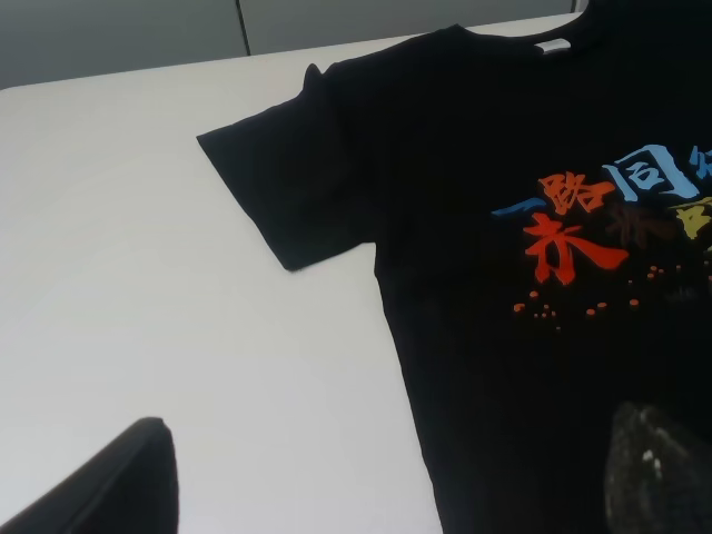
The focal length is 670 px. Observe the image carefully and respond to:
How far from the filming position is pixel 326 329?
1.522ft

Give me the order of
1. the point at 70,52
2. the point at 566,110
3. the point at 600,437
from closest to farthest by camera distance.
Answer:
1. the point at 600,437
2. the point at 566,110
3. the point at 70,52

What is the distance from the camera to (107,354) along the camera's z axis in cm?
46.0

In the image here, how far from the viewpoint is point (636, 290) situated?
1.533 ft

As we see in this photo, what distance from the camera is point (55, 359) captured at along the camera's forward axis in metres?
0.459

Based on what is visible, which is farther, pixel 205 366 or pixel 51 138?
pixel 51 138

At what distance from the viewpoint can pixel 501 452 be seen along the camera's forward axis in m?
0.397

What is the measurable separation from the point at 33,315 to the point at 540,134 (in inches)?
16.61

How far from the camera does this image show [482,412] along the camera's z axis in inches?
16.34

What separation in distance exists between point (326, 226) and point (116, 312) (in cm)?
16.5

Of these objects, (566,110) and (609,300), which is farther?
(566,110)

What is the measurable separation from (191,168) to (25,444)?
0.254 m

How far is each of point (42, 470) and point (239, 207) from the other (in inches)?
9.25

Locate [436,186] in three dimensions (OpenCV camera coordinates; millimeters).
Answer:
(66, -62, 544)

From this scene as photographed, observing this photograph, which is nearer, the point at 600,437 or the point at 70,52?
the point at 600,437

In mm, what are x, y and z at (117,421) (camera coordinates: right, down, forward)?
(-149, 99, 427)

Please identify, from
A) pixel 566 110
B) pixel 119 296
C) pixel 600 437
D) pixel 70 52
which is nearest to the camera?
pixel 600 437

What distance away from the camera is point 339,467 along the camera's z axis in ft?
1.315

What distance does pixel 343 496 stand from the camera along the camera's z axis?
39.0 centimetres

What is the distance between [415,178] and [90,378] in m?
0.285

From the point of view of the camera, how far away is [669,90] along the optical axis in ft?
1.988

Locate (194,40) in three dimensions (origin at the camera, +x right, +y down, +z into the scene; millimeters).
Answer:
(-179, -248, 760)

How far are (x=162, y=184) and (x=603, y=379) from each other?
1.215 feet
